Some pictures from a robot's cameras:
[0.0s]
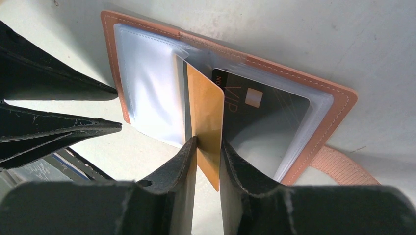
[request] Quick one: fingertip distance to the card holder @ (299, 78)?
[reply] The fingertips are 7.3 centimeters from the card holder @ (299, 78).
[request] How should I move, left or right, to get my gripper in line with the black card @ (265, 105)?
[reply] The answer is right.
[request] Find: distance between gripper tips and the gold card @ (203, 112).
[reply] The gold card @ (203, 112) is 2.7 centimeters away.
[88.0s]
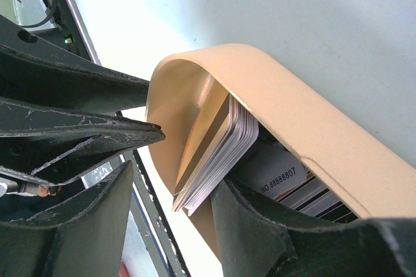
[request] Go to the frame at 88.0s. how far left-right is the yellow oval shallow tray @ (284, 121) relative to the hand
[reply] My estimate is 4.1 centimeters to the right.
